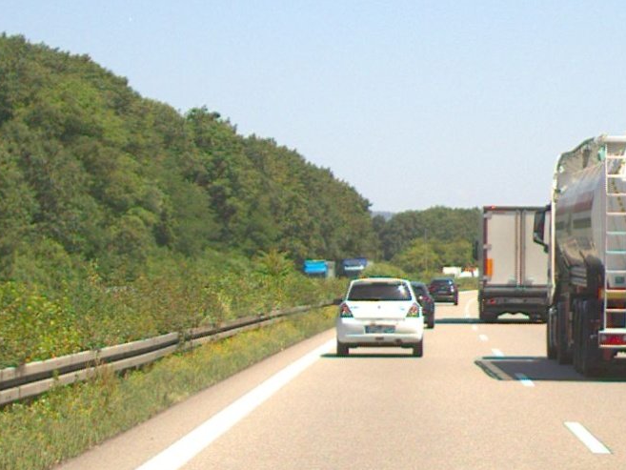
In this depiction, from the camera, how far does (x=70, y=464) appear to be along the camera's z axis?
25476 millimetres

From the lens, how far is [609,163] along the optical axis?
56075 mm

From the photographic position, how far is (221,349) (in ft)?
164

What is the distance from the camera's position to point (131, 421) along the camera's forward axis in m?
31.2

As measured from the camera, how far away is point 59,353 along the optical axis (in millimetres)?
29195

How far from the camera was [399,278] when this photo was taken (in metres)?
61.3

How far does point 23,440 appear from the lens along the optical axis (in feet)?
82.9
